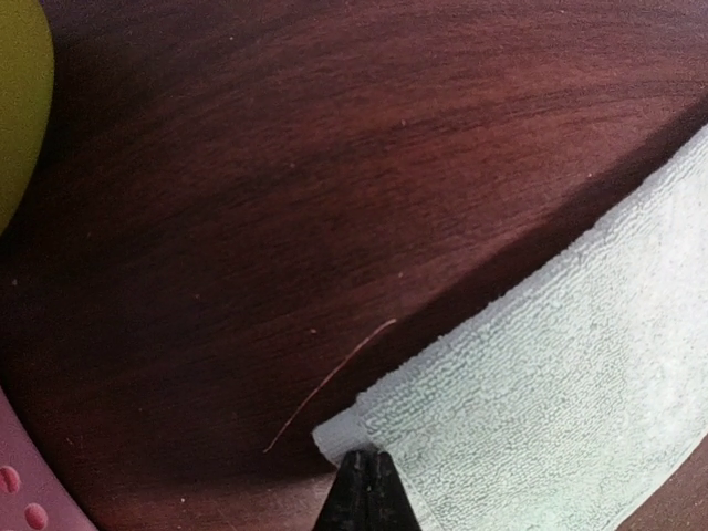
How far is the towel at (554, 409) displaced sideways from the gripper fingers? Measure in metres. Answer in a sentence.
The side-to-side move that centers the gripper on the towel at (554, 409) is 0.062 metres right.

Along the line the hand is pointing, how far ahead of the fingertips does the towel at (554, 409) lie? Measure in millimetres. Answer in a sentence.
The along-axis distance from the fingertips to the towel at (554, 409) works out to 17 millimetres.

